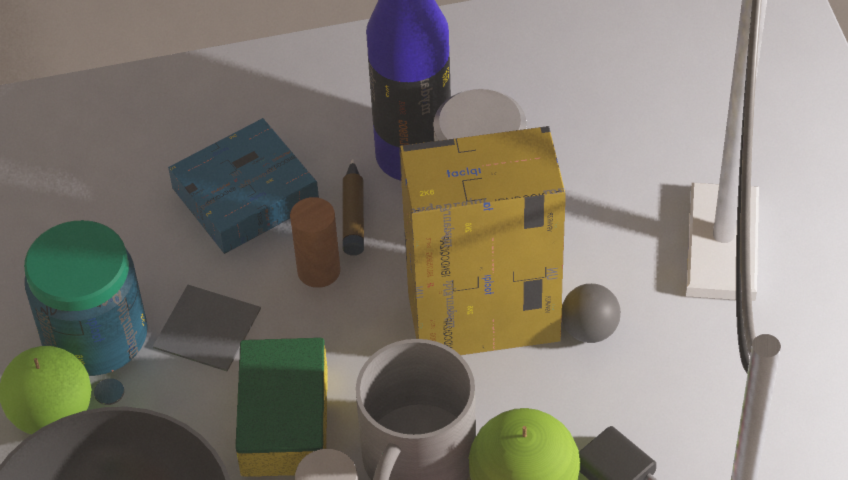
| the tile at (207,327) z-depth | 157 cm |
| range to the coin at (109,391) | 154 cm |
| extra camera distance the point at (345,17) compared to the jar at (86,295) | 154 cm |
